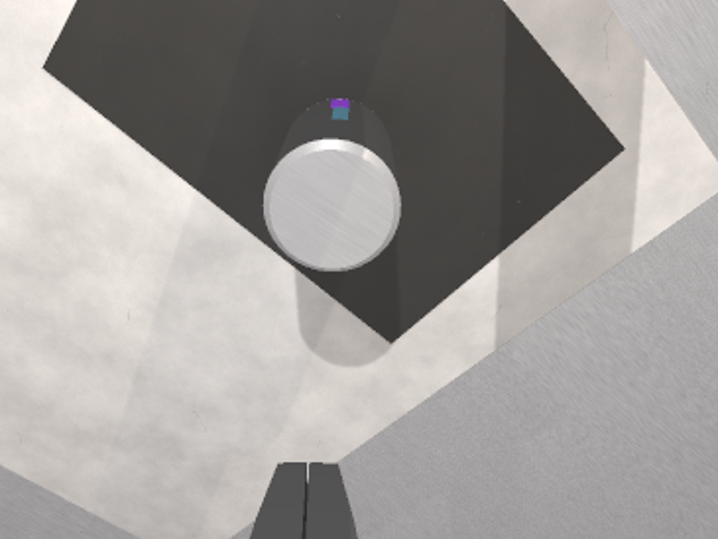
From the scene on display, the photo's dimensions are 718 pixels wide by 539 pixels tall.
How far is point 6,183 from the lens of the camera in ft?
1.304

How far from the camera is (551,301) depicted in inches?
17.55

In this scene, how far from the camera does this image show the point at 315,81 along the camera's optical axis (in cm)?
36.8

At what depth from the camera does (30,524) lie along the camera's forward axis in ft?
6.244

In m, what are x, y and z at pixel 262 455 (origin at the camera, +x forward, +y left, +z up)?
(0.527, 0.100, -0.192)

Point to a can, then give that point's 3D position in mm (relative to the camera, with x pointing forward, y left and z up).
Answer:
(333, 187), at (285, 14, 40)

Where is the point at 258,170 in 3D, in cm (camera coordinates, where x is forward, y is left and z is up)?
(39.4, 7.3, 6.9)

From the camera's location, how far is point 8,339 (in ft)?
1.513

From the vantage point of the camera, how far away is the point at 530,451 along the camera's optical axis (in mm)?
1711

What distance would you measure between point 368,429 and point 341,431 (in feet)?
0.089

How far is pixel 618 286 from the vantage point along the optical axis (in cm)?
143.7

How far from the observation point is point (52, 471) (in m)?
0.540
